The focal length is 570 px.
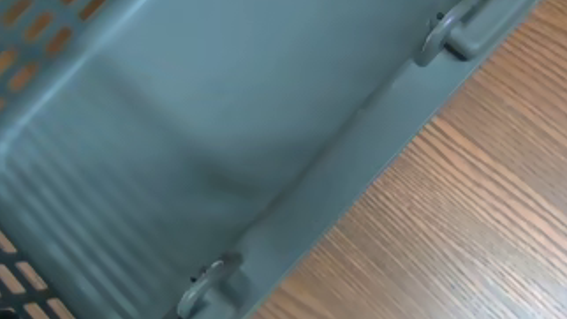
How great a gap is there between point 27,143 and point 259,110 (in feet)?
0.599

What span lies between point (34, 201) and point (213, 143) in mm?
144

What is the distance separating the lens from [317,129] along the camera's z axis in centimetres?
42.0

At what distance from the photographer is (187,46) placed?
44.5 cm

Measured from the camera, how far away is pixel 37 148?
44.8cm

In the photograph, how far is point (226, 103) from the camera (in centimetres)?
43.4

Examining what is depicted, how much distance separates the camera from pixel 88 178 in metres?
0.438

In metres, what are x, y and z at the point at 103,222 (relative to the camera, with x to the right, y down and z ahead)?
(-0.132, 0.047, 0.430)

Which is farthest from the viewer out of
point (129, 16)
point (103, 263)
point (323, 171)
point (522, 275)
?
point (129, 16)

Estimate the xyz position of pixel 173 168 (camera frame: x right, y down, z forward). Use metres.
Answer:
(-0.081, 0.006, 0.430)

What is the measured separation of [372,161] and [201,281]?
5.4cm

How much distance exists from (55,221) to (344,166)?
344mm

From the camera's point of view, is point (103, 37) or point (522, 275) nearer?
point (522, 275)

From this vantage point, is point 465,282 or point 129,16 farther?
point 129,16

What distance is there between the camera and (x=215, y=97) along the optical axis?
1.428 ft

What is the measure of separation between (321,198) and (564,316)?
0.313 m

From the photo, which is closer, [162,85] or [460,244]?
[460,244]

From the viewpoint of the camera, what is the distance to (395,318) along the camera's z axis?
0.404 meters

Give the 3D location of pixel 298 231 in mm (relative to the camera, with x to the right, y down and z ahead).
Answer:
(4, 19, 149)

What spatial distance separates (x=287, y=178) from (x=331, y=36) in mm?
113

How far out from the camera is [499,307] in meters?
0.392

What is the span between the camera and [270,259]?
0.149 meters

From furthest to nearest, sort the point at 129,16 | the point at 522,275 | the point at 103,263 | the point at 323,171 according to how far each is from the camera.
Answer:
1. the point at 129,16
2. the point at 103,263
3. the point at 522,275
4. the point at 323,171
